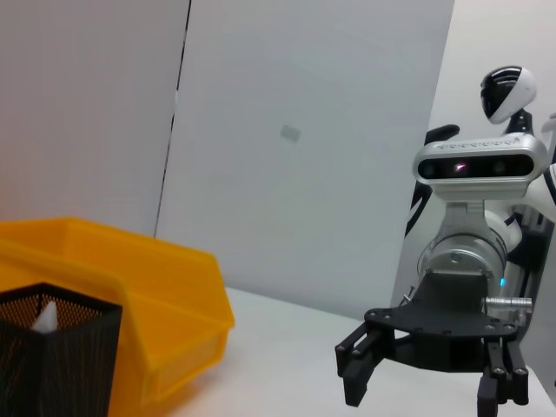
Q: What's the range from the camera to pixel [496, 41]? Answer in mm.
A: about 2293 mm
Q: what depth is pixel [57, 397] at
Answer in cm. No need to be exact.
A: about 32 cm
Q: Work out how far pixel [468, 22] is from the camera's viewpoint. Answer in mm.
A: about 2311 mm
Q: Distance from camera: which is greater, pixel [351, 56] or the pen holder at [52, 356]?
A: pixel [351, 56]
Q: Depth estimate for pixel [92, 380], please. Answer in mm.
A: about 348 mm
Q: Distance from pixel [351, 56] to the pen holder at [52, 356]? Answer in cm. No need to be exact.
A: about 64 cm
